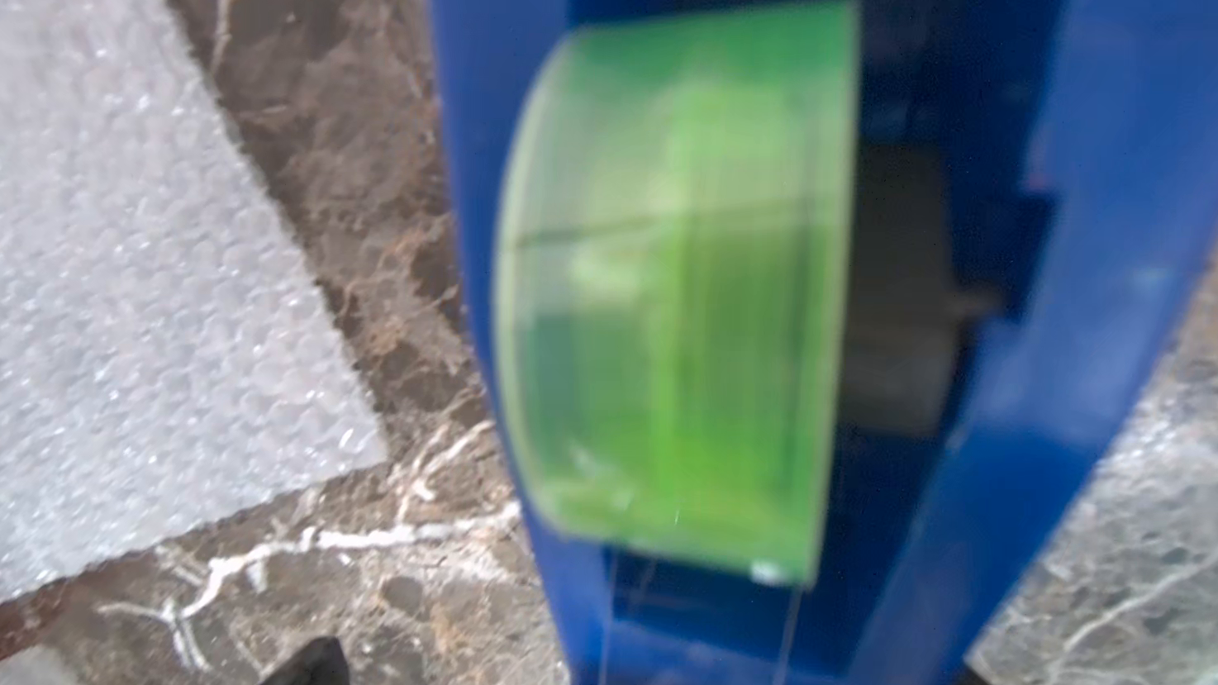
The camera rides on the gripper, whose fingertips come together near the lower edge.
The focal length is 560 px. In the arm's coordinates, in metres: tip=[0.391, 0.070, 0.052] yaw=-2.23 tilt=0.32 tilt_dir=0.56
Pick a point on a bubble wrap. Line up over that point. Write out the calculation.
Bubble wrap: at (95, 379)
Going straight down, the gripper lands at: (621, 664)
Offset right in the picture ≈ -0.184 m
Offset up in the picture ≈ 0.011 m
Picture right, in the arm's axes = (cos(yaw), sin(yaw)) = (cos(-2.23), sin(-2.23)) = (-0.612, -0.790)
Picture up, in the arm's axes = (-sin(yaw), cos(yaw)) = (0.790, -0.612)
Move = offset right × picture right + offset up × picture up = -0.184 × (-0.612, -0.790) + 0.011 × (0.790, -0.612) = (0.121, 0.139) m
New position = tip + move = (0.391, 0.070) + (0.121, 0.139) = (0.512, 0.209) m
Distance to move = √(0.121² + 0.139²) = 0.184 m
Lined up before moving (within 0.02 m)? 0.184 ≥ 0.02, so no
